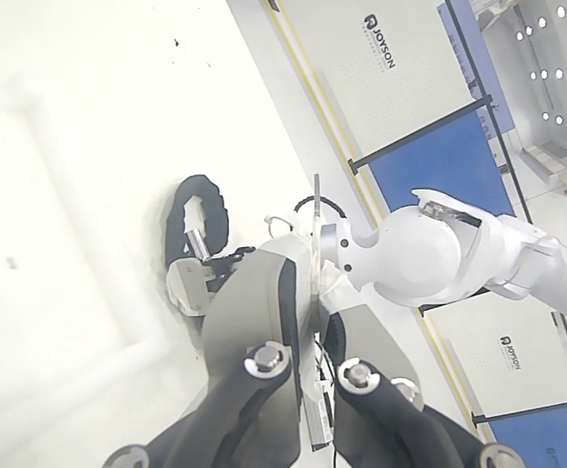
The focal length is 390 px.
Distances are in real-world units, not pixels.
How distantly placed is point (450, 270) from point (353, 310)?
0.234 meters

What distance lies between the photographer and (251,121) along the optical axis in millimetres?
746

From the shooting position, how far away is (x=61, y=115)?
0.365 meters

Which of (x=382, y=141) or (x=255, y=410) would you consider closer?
(x=255, y=410)

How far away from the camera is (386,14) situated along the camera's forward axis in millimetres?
2711

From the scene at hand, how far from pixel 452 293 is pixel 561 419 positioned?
414.5 centimetres

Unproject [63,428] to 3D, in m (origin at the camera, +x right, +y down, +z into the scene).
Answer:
(-0.166, 0.146, 0.287)

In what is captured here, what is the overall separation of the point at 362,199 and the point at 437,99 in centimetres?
96.5

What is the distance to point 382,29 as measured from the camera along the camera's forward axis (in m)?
2.749

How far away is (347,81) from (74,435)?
304.0cm

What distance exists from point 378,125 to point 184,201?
276.6 cm

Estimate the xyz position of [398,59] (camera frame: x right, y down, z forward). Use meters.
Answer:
(0.809, -1.228, 2.768)

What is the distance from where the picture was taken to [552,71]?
19.115ft

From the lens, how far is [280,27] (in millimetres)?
3041

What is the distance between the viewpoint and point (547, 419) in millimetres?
3274

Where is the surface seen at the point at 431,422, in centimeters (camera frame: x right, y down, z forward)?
(3.0, 3.8, 7.3)

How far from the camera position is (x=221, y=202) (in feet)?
1.771

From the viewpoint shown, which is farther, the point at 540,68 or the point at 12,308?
the point at 540,68

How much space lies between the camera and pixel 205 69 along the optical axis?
0.667 metres

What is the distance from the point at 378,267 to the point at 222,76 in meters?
0.514

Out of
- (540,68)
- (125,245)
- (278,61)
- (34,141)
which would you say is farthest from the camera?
(540,68)

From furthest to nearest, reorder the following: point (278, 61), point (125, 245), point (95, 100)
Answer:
point (278, 61) > point (95, 100) > point (125, 245)

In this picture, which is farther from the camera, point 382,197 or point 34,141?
point 382,197
